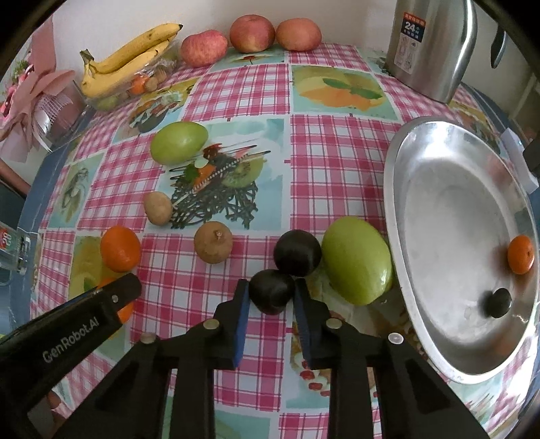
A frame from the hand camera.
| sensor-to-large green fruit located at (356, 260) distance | 9.7 centimetres |
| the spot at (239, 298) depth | 10.0 centimetres |
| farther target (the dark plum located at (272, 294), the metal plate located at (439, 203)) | the metal plate |
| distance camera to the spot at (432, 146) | 13.8 centimetres |
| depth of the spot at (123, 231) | 12.8 centimetres |
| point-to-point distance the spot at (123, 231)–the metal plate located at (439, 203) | 25.8 centimetres |
